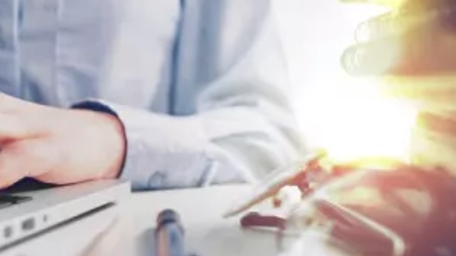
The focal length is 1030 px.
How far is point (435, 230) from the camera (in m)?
0.697
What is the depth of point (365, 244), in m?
0.690
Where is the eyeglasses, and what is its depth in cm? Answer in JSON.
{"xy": [348, 220], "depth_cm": 72.9}
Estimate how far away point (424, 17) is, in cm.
73.4
